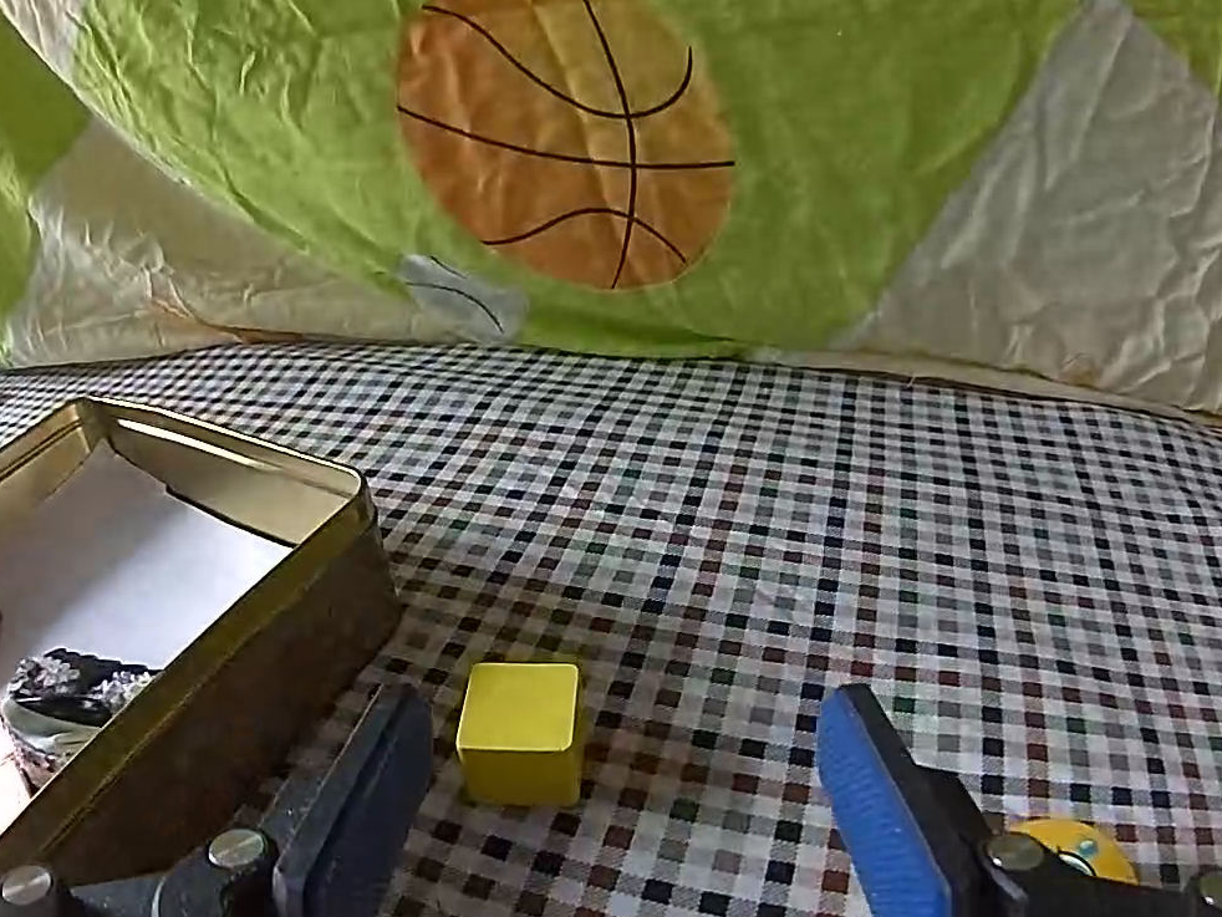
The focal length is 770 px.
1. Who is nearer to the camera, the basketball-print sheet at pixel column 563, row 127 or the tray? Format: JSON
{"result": "tray"}
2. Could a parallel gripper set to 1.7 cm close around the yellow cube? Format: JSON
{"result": false}
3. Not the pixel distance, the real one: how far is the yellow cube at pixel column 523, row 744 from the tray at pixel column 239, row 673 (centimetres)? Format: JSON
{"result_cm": 7.5}
